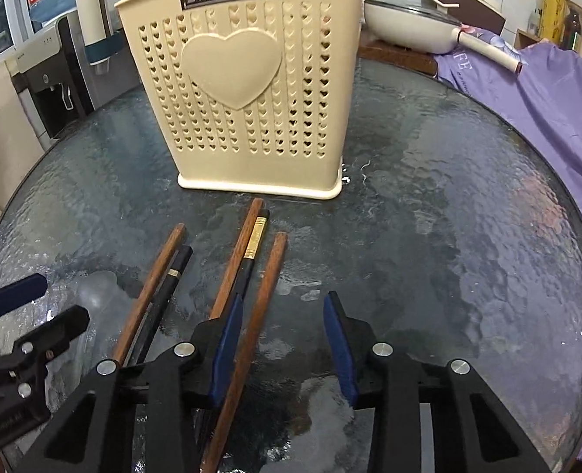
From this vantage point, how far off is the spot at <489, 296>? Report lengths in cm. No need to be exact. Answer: 14 cm.
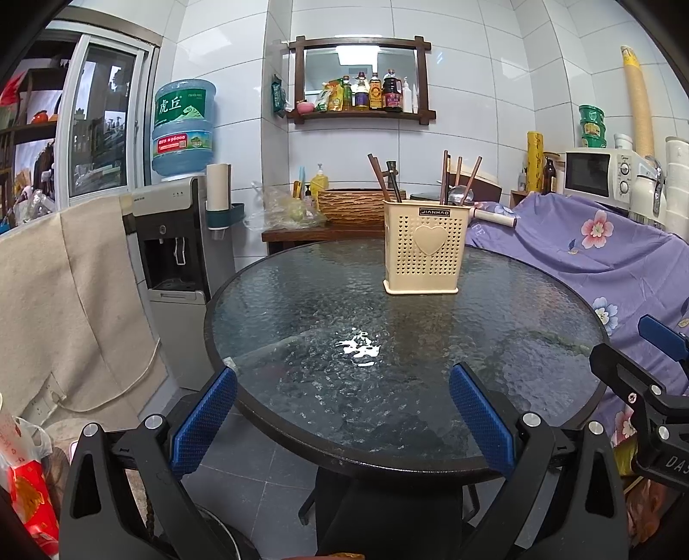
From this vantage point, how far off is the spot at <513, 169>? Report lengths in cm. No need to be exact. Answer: 121 cm.
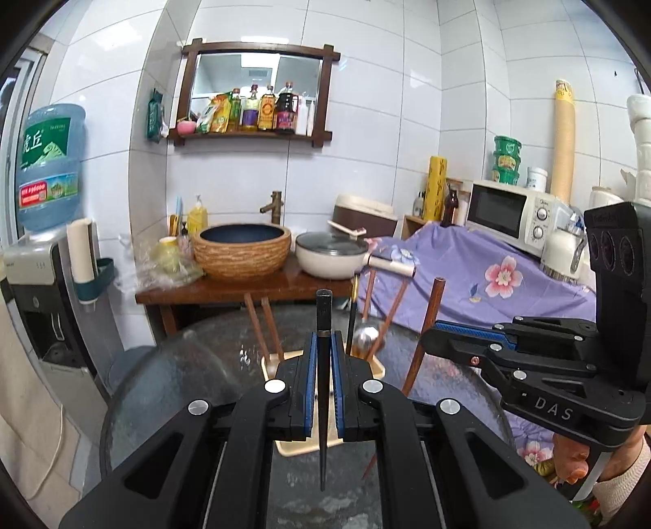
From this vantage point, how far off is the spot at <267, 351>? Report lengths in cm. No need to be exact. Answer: 29 cm.
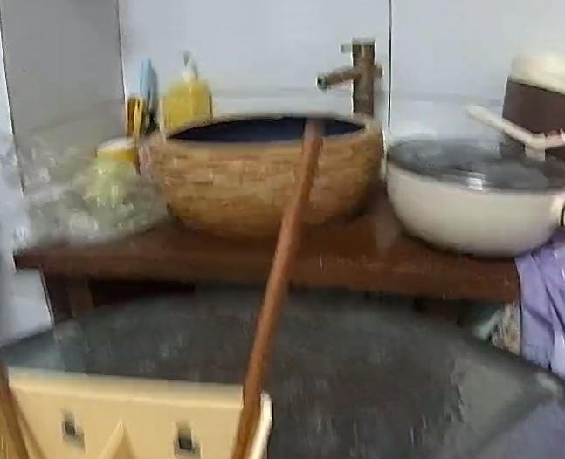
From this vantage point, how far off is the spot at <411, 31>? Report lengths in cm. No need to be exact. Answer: 103 cm.
